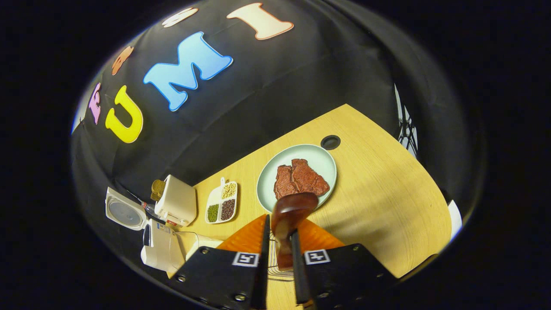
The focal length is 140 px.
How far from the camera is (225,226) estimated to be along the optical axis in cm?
33.4

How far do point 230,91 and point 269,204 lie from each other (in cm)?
45.5

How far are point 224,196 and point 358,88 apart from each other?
652 millimetres

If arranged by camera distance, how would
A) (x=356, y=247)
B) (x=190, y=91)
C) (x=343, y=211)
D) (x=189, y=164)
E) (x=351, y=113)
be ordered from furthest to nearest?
1. (x=189, y=164)
2. (x=190, y=91)
3. (x=351, y=113)
4. (x=343, y=211)
5. (x=356, y=247)

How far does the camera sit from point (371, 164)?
23.2cm

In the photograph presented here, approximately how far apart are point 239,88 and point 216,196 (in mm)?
447

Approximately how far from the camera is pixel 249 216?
32.0 cm

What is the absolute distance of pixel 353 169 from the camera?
254 millimetres

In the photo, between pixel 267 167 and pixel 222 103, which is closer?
pixel 267 167

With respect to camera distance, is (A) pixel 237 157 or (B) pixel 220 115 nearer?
(B) pixel 220 115

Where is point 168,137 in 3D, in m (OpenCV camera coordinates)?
(-0.497, -0.097, 0.504)

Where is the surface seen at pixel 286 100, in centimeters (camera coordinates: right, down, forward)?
(4.2, -23.6, 49.3)

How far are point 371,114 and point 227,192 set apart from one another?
2.141 feet

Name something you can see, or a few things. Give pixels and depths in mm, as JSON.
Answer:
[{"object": "wooden spoon", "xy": [290, 215], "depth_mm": 78}, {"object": "wooden table", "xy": [388, 197], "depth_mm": 172}]

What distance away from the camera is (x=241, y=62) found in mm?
383

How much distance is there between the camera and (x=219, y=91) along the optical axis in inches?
17.56

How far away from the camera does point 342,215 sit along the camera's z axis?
0.206 metres

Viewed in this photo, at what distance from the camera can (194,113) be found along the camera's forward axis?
0.481m
